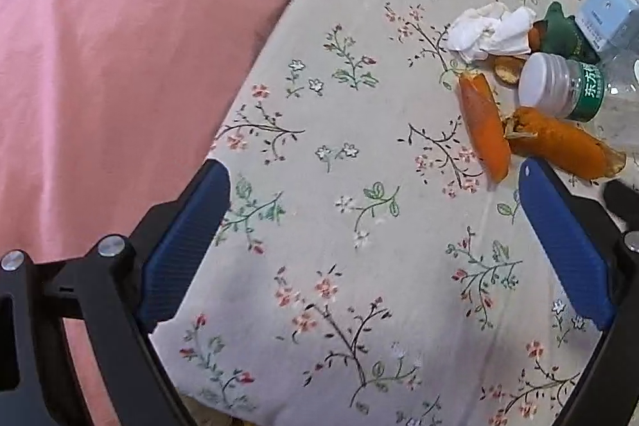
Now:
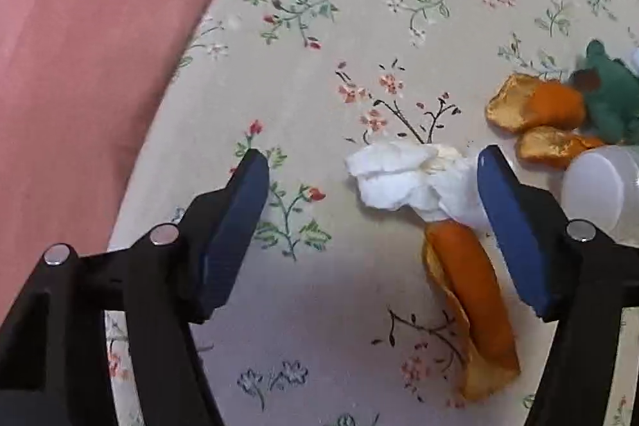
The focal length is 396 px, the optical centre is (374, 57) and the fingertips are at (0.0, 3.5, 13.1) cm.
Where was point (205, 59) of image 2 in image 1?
out of view
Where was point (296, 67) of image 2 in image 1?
[361, 2]
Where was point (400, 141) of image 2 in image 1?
[420, 43]
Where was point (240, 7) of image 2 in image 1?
out of view
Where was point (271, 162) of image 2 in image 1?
[346, 44]
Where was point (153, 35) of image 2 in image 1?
out of view
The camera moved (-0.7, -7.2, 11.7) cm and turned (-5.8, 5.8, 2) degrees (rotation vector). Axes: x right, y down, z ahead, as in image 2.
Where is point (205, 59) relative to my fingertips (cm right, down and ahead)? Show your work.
Same point in image 1: out of view, so can't triangulate
Depth: about 15.1 cm
Right of the camera: about -6.9 cm
Down from the camera: about 0.1 cm
From the fingertips = (right, down, depth) - fingertips = (-6.9, 0.1, 15.1) - (0.0, 3.5, 13.1) = (-6.9, -3.4, 2.0) cm
Between the fingers? no
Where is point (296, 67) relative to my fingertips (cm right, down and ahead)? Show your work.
Same point in image 1: (361, 2)
Lens distortion: small
Corrected for the turn = (361, 2) rotated by (5.8, -5.8, -2) degrees = (317, -39)
Shift in y = -39 - 67 = -106 px
Pixels from centre = -39 - 57 = -96 px
Depth = (focal length * move down - pixels from centre * move ahead) / shift = (396 * (-7.2) - (-96) * 11.7) / (-106) = (-2851.2 - (-1123.2)) / (-106) = -1728 / (-106) = 16.3 cm
Right of the camera = (x - centre x) * depth / focal length = (296 - 374) * 16.3 / 396 = -3.2 cm
Down from the camera = (y - centre y) * depth / focal length = (67 - 57) * 16.3 / 396 = 0.4 cm
From the fingertips = (right, down, depth) - fingertips = (-3.2, 0.4, 16.3) - (0.0, 3.5, 13.1) = (-3.2, -3.1, 3.2) cm
Between the fingers? no
